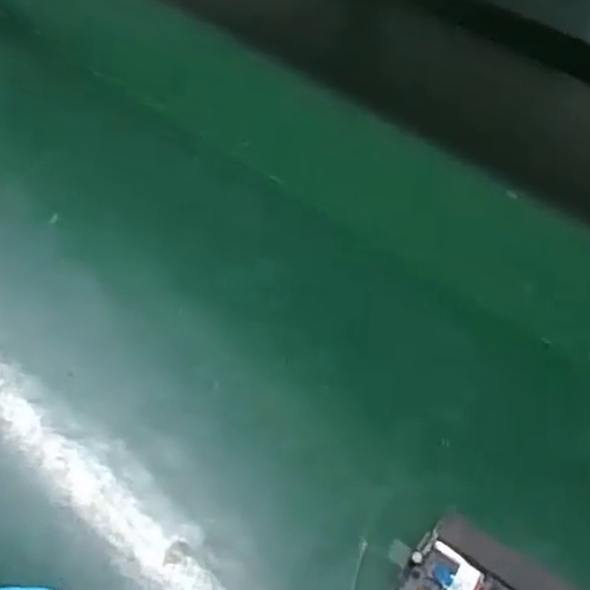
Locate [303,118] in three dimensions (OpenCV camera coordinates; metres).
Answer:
(0.008, -0.153, 0.604)

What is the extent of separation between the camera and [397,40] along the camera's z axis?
3.280 ft

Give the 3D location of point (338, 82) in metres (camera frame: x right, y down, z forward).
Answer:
(0.066, -0.321, 1.045)

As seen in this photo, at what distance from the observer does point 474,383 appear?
458 mm

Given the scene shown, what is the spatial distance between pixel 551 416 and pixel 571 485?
4.2 cm

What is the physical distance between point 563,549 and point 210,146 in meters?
0.399

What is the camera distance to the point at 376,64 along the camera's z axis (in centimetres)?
102.0

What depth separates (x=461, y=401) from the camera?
1.492ft

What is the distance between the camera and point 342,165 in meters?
0.585

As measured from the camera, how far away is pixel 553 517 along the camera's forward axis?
15.51 inches

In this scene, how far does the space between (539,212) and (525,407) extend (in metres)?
0.197

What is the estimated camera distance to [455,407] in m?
0.454

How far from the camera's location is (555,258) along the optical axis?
0.533 m

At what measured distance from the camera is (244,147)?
1.943 ft

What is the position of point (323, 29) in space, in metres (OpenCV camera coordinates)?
(0.042, -0.382, 0.990)
